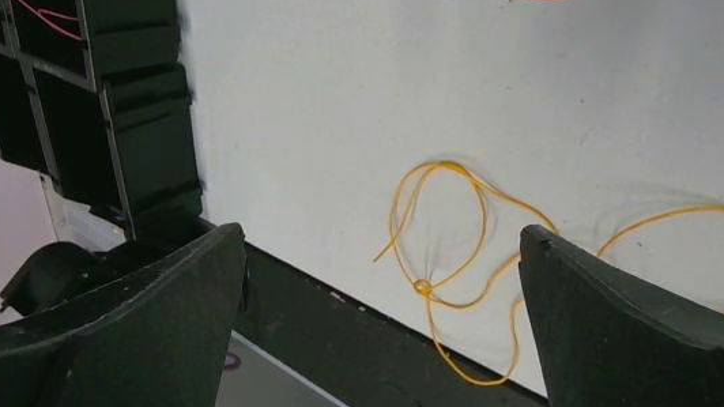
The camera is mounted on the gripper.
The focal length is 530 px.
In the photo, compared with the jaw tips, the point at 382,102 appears higher.
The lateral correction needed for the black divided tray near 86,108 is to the left.
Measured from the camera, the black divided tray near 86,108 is 49 centimetres away.
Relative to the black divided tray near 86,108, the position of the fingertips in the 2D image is lower.
